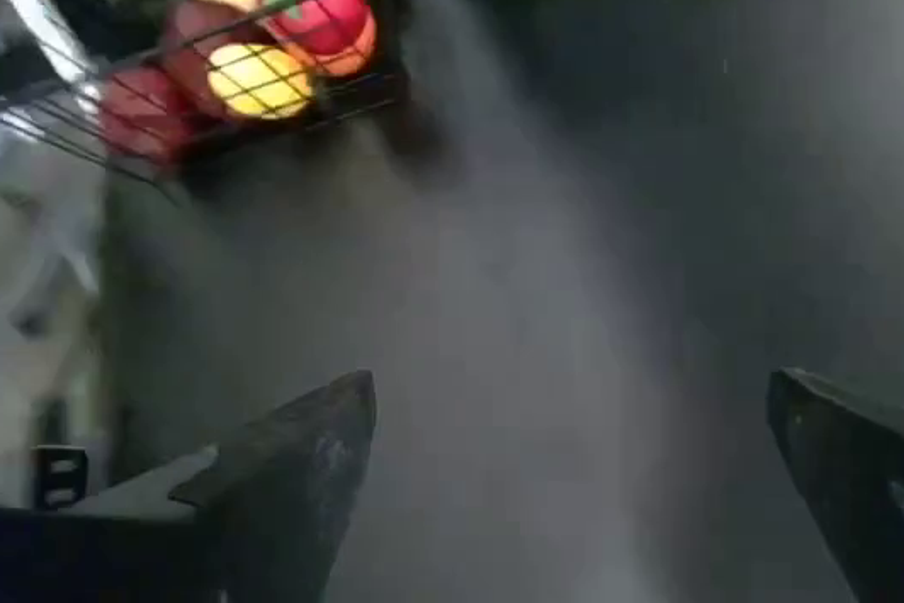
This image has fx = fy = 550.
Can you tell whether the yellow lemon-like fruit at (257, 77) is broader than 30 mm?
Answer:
yes
